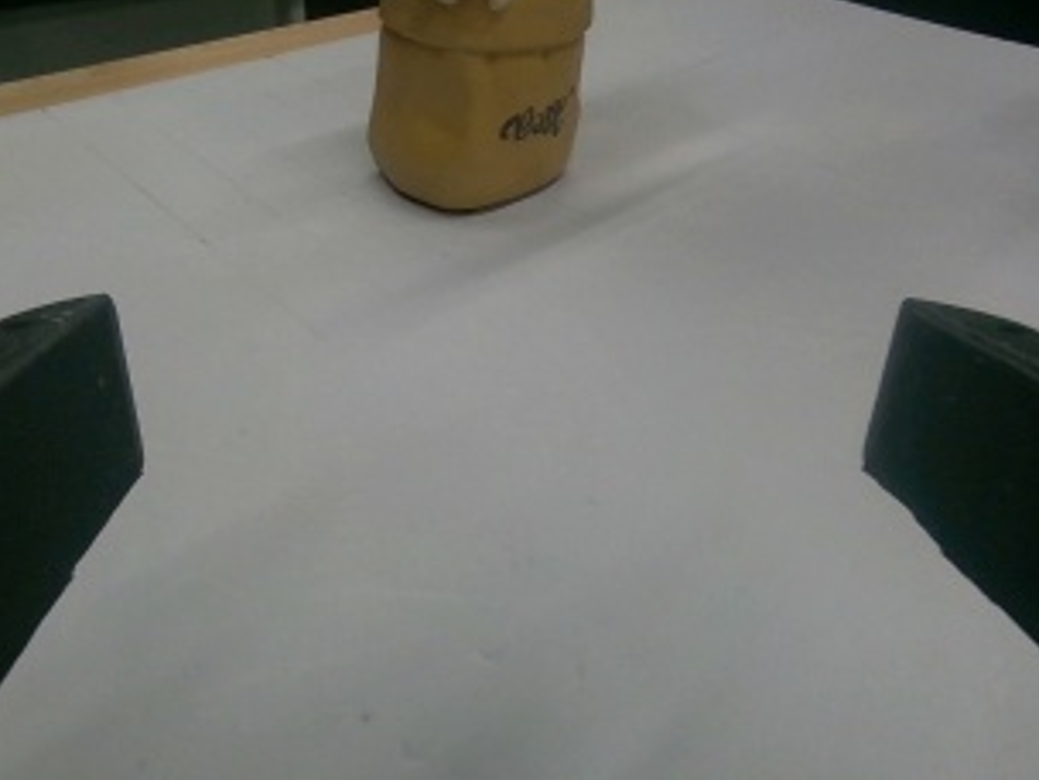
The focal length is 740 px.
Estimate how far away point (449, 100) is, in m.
0.257
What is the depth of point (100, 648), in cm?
14.6
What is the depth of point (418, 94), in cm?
26.2
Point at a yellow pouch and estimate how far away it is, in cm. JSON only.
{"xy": [476, 80], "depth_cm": 25.2}
